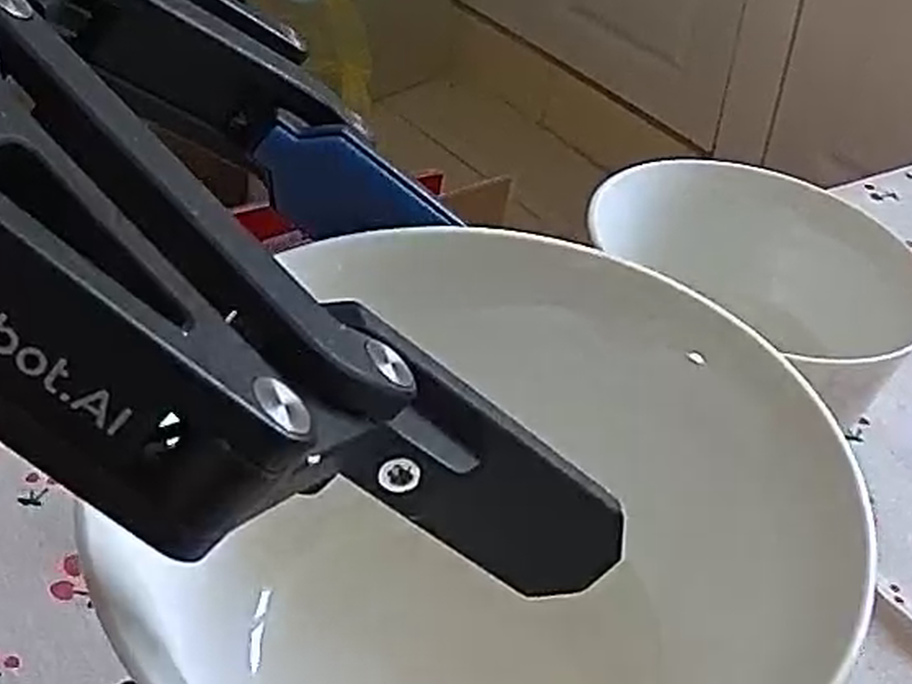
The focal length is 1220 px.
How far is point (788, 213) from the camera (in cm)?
39.4
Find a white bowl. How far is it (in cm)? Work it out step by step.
Position in the image: (791, 259)
Opposite edges: (643, 165), (906, 356)
Span in the image = sqrt((906 - 643)**2 + (356 - 165)**2) = 325 px
Actual span ~ 10.4 cm
Depth = focal length * actual span / span in the image = 1220 * 10.4 / 325 = 39.0 cm
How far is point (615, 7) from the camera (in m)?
1.561
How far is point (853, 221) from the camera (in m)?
0.385
